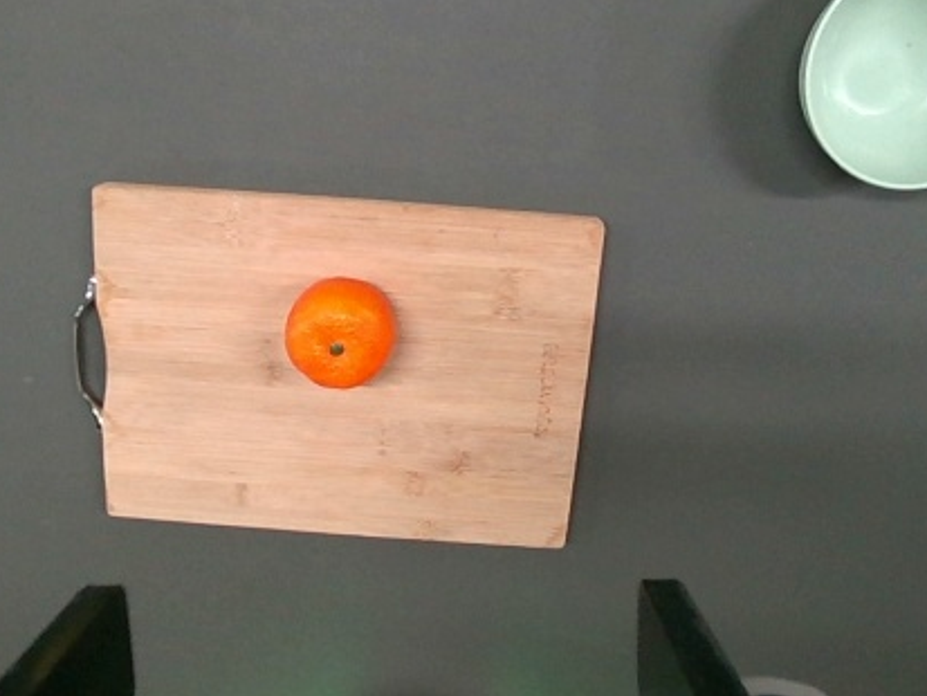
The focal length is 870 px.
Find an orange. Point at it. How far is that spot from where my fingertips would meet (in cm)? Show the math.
Where the fingertips would meet: pixel (387, 639), depth ≈ 16.4 cm
Orange: pixel (342, 317), depth ≈ 52.5 cm
Ahead = object depth - fingertip depth = 52.5 - 16.4 = 36.1 cm
Right of the fingertips ≈ -5.0 cm
Down from the fingertips ≈ -5.8 cm
Straight-line distance = sqrt(ahead^2 + right^2 + down^2) = sqrt(36.1^2 + (-5.0)^2 + (-5.8)^2) = 36.9 cm
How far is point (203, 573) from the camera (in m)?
0.647
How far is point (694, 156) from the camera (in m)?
0.560
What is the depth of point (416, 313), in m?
0.577
